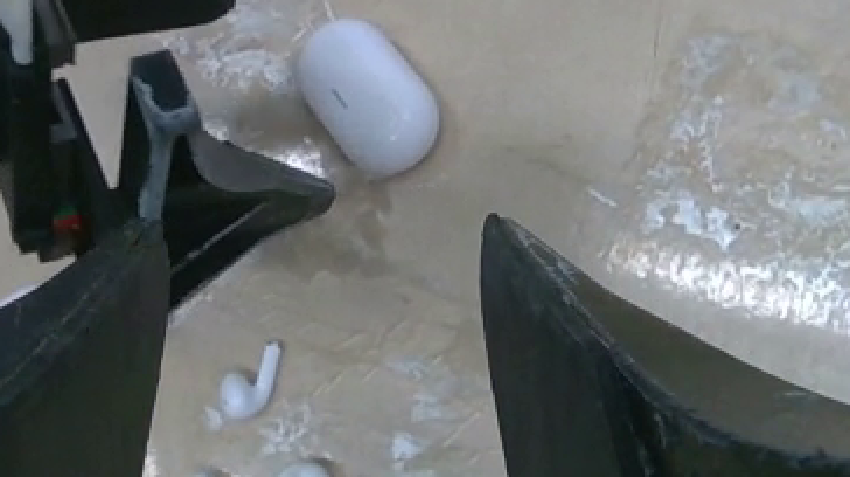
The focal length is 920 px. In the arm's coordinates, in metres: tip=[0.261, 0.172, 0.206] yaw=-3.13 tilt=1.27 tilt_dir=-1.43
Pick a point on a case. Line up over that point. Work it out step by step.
Case: at (370, 94)
Where the gripper would land: (539, 364)
Gap right in the image ≈ -0.049 m
Gap up in the image ≈ 0.096 m
Image right, in the arm's axes = (cos(yaw), sin(yaw)) = (cos(-3.13), sin(-3.13)) = (-1.000, -0.012)
Image up, in the arm's axes = (-sin(yaw), cos(yaw)) = (0.012, -1.000)
Move = gap right × image right + gap up × image up = -0.049 × (-1.000, -0.012) + 0.096 × (0.012, -1.000) = (0.050, -0.095) m
Target = tip + move = (0.261, 0.172) + (0.050, -0.095) = (0.311, 0.077) m
Distance to move = √(0.050² + (-0.095)²) = 0.107 m
Already lined up (within 0.02 m)? 0.107 ≥ 0.02, so no
